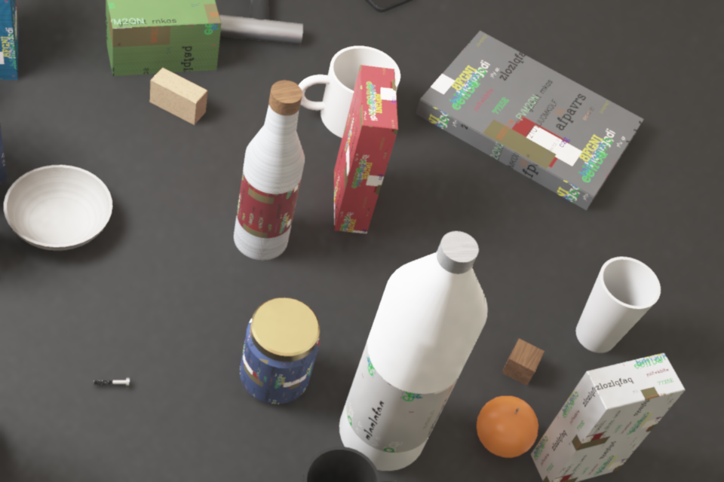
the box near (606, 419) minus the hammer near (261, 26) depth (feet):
-1.3
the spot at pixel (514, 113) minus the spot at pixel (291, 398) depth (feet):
0.9
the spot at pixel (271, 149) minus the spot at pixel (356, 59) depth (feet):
-0.8
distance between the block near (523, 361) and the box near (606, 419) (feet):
0.6
